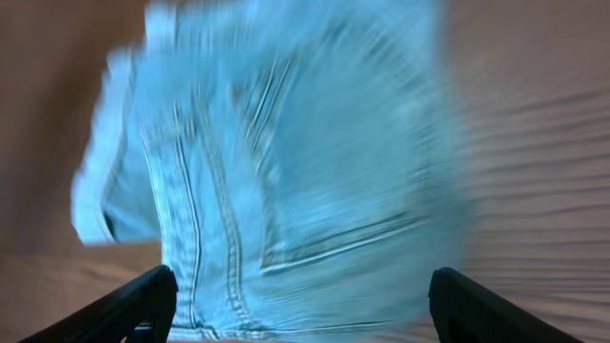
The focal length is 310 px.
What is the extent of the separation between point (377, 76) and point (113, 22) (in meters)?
0.320

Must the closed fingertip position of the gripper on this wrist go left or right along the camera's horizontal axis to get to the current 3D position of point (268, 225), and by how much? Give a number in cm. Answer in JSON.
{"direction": "left", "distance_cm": 2.7}

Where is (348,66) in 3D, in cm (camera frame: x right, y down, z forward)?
(3.8, -8.5, 25.2)

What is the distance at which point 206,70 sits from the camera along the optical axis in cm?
30.0

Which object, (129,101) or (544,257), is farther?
(129,101)

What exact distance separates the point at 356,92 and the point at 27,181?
1.307 ft

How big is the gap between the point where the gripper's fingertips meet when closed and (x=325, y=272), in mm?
144

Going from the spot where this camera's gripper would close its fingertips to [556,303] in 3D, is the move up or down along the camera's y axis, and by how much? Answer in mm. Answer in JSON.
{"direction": "down", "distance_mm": 45}

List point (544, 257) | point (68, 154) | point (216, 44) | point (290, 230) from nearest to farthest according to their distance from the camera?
point (544, 257)
point (290, 230)
point (216, 44)
point (68, 154)

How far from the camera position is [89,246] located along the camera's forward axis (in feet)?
1.036

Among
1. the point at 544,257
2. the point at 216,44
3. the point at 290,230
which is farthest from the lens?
the point at 216,44

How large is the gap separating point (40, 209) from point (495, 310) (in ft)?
1.455

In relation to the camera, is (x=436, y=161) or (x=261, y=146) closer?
(x=436, y=161)

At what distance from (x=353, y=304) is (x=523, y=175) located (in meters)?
0.143

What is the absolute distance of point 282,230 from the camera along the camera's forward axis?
0.248 metres

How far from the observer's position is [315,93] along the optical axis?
0.257 metres

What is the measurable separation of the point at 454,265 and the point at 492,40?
0.160 meters

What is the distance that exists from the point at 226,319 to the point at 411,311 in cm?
14.5

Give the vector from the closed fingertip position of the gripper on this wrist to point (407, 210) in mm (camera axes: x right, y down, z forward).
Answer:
(75, -7, 124)

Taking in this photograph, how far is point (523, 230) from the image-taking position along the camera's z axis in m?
0.194

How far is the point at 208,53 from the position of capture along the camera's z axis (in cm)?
30.3

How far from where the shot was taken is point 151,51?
0.330 metres

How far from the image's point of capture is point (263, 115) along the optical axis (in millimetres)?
271

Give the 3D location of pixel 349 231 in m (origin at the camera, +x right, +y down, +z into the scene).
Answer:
(0.035, 0.045, 0.230)

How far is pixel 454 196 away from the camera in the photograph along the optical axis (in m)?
0.210

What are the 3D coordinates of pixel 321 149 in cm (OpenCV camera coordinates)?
(1.6, -1.7, 24.8)

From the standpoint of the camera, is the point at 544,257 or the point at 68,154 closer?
the point at 544,257
